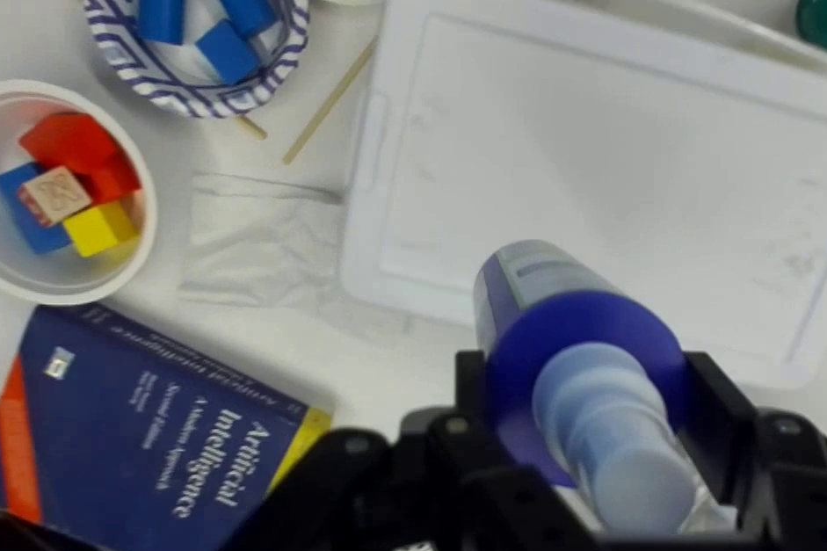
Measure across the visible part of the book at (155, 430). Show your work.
True size ≈ 19.2 cm
Opposite edges: (108, 547), (189, 348)
Size in pixels = sqrt((189 - 108)^2 + (547 - 348)^2) = 215 px
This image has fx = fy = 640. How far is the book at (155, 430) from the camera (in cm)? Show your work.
Depth = focal length * true size / size in pixels = 640 * 19.2 / 215 = 57.2 cm
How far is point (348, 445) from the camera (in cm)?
11.5
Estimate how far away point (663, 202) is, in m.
0.403
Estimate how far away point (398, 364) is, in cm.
56.4
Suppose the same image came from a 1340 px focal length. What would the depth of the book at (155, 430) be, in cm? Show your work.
Depth = focal length * true size / size in pixels = 1340 * 19.2 / 215 = 119.7 cm
